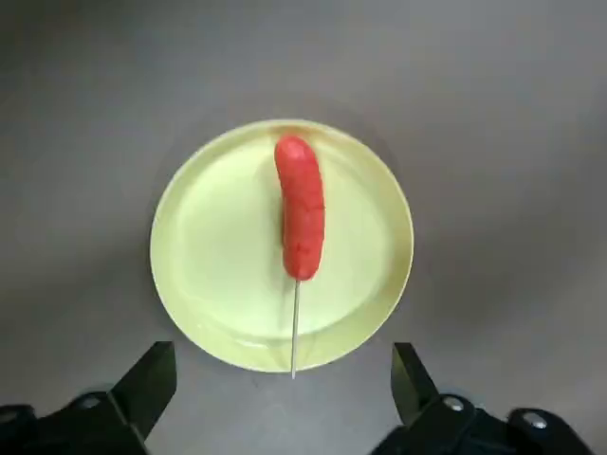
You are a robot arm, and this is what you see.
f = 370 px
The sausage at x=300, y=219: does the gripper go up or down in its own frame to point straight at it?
up
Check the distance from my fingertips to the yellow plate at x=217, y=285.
129 mm
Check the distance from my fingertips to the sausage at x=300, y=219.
102 mm
